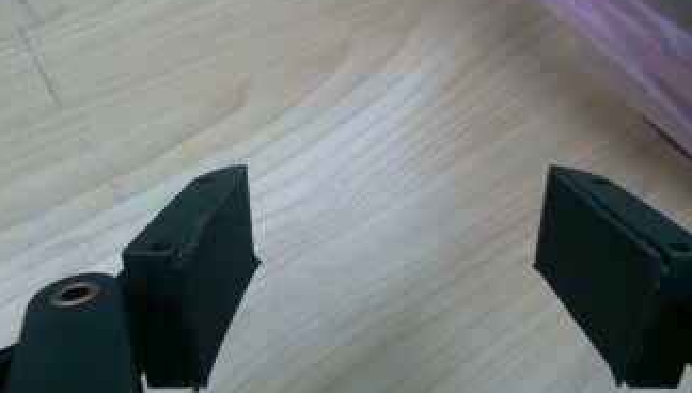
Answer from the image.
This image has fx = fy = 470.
How far away from the viewer does pixel x=103, y=182 sit? (Unit: centimeters) Reply in plain English.
17.1 centimetres from the camera.

Which is at less depth: pixel x=282, y=344 or pixel x=434, y=26? Reply in plain English.
Pixel x=282, y=344 is in front.

Let me know whether pixel x=329, y=127 is farther from the camera than 33 centimetres.
no

What's the camera's distance to pixel x=163, y=391? (Unit: centimeters) Reply in plain English.
13.1 centimetres or so.

Camera-to-pixel x=161, y=169 range? (Unit: centimeters) Reply in plain English.
I'd estimate 17.4 centimetres.

please estimate depth for pixel x=144, y=274
(Unit: centimeters) Reply in plain English.
Looks like 7.2 centimetres.

Give an estimate of the distance between pixel x=329, y=127 and pixel x=144, y=274. (Unit: centimeters) Reply in plain English.
Straight line: 12.3 centimetres.

Not the pixel distance, the real one: how far is pixel x=103, y=182 from pixel x=163, y=391? (Unit: centimeters) Reply in plain English.
Roughly 8.1 centimetres in a straight line.

